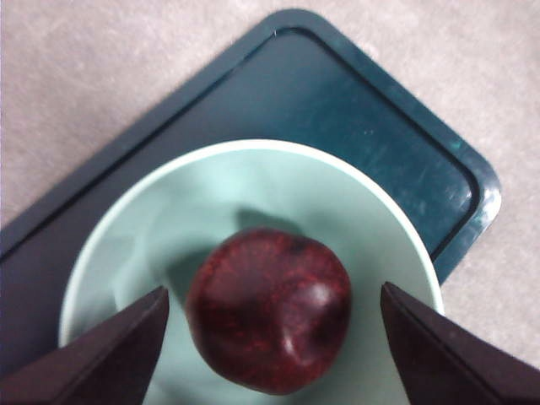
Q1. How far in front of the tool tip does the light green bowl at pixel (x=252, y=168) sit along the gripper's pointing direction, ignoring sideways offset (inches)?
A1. About 1.8 in.

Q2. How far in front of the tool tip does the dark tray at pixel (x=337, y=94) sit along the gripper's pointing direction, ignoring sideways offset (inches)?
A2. About 4.5 in.

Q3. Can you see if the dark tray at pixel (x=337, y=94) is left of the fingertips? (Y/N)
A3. N.

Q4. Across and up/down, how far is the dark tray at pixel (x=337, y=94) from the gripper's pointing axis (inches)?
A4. The alignment correction needed for the dark tray at pixel (x=337, y=94) in the gripper frame is 1.3 in to the right and 2.1 in up.

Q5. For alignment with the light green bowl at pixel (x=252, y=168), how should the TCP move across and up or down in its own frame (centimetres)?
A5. The gripper should go 1.1 cm to the left and 2.9 cm up.

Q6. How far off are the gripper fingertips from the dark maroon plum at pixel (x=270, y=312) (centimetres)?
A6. Roughly 0.6 cm.

